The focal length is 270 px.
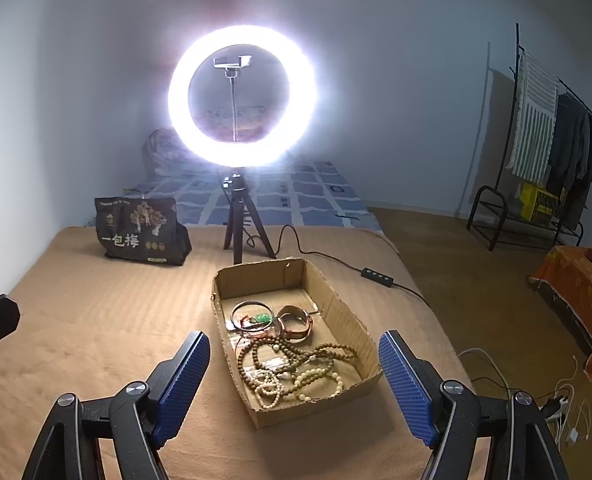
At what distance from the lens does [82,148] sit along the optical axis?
651 mm

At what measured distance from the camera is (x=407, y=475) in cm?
19.4

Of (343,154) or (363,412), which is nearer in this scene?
(363,412)

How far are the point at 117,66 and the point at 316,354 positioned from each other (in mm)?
1202

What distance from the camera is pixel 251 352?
1.149 ft

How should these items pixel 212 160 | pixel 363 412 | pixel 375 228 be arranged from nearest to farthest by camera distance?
1. pixel 363 412
2. pixel 212 160
3. pixel 375 228

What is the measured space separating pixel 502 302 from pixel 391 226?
83.5cm

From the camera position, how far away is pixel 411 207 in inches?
74.91

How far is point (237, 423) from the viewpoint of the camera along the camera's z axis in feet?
0.832

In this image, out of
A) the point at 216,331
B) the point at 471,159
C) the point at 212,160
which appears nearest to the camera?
the point at 216,331

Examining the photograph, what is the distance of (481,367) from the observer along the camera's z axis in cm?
67.0

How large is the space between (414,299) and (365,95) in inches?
58.13

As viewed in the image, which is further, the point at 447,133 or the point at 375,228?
the point at 447,133

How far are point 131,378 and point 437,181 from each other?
2.105 m

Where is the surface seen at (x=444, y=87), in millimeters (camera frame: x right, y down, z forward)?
(1031, -1097, 1447)

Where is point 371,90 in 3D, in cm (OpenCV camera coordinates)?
(48.1, -97.4, 148.2)

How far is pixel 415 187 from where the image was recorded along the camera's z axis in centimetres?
182.5

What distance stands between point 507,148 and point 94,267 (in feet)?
7.009

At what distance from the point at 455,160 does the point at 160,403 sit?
7.152ft

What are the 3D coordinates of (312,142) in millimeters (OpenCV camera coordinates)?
(109, -631, 1642)

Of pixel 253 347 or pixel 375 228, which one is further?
pixel 375 228

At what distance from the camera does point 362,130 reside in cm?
161.5

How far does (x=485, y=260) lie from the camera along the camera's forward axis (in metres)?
1.339
